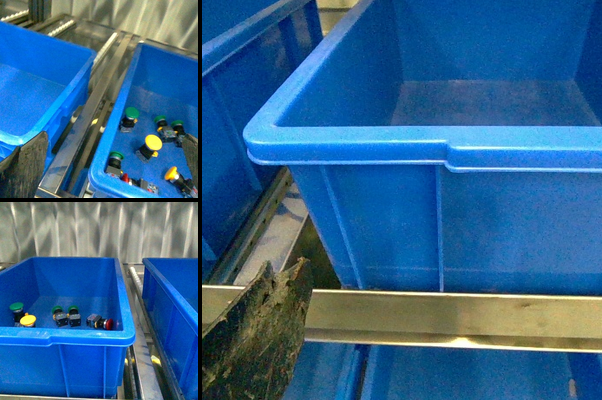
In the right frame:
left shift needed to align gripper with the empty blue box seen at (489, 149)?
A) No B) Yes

A)

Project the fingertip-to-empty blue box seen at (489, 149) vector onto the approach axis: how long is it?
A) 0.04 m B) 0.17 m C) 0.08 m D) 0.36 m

C)

